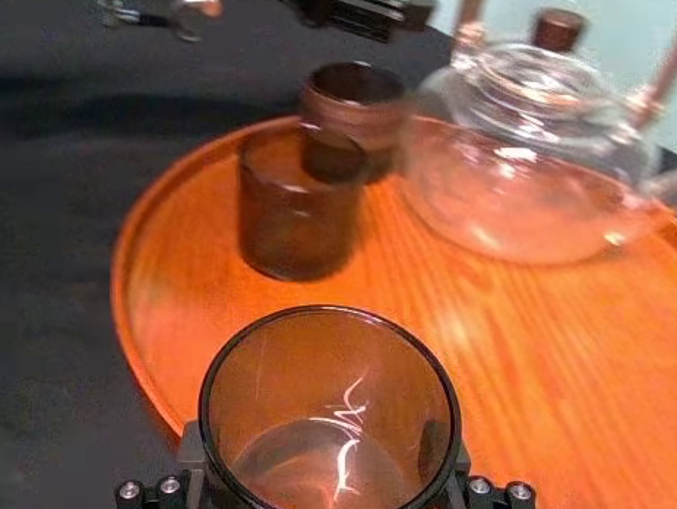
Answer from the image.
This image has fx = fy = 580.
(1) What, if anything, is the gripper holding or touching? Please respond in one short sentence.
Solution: The gripper is holding a brown-tinted transparent cup.
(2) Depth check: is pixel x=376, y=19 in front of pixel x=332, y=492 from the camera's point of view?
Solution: No
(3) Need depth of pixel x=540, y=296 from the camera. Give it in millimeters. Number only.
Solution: 322
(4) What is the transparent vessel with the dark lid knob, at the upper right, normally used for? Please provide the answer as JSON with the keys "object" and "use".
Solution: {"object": "glass teapot", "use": "brewing and serving tea"}
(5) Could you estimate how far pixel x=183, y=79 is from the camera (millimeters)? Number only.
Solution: 495
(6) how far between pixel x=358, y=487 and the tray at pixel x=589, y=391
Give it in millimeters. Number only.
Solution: 141
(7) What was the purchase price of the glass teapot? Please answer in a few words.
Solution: The photo cannot show that.
